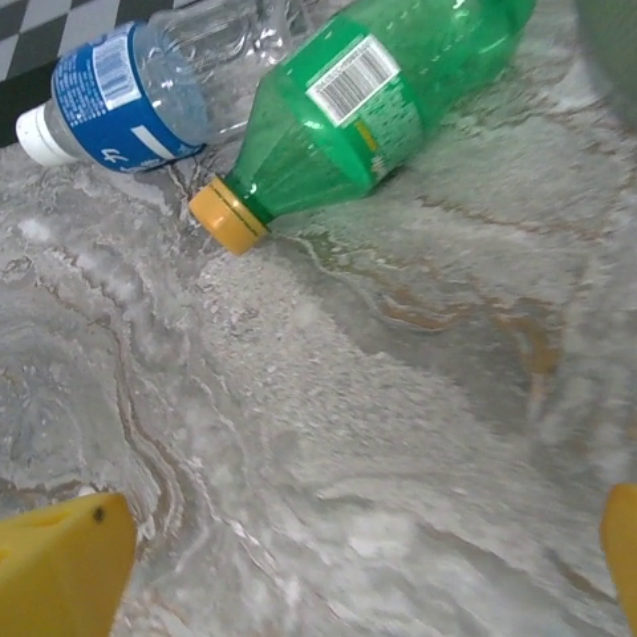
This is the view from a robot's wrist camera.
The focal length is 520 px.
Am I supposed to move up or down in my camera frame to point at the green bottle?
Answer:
Up.
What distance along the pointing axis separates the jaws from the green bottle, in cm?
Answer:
13.3 centimeters.
